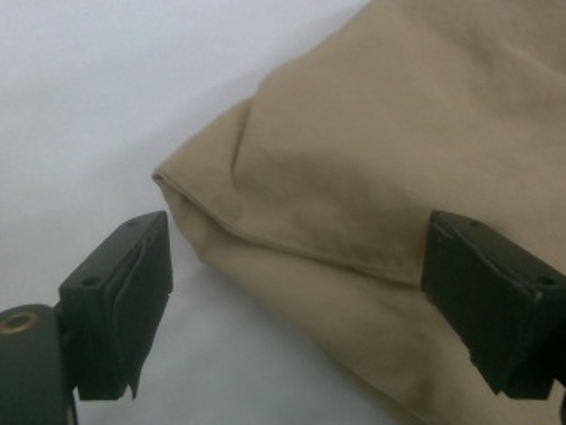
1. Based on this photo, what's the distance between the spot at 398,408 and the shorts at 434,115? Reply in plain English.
Straight-line distance, the spot at 398,408 to the shorts at 434,115: 116 mm.
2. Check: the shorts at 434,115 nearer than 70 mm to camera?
No
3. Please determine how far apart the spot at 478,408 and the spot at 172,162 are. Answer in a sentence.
The actual distance between the spot at 478,408 and the spot at 172,162 is close to 116 mm.
